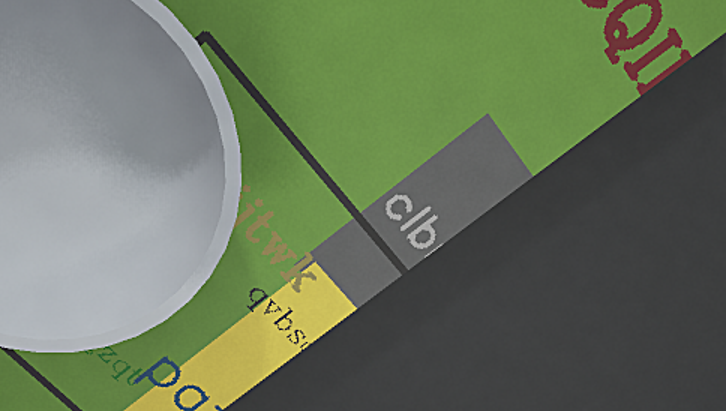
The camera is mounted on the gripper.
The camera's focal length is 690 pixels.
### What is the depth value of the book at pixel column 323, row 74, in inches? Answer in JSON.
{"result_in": 5.8}

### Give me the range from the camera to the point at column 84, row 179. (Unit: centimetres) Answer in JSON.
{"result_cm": 14.6}

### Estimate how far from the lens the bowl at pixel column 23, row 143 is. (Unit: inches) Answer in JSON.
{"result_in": 5.6}

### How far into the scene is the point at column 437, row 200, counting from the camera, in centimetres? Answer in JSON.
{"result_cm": 15.8}

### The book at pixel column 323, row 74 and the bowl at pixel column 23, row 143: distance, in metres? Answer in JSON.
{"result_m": 0.064}

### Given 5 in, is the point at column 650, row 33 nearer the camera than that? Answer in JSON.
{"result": false}

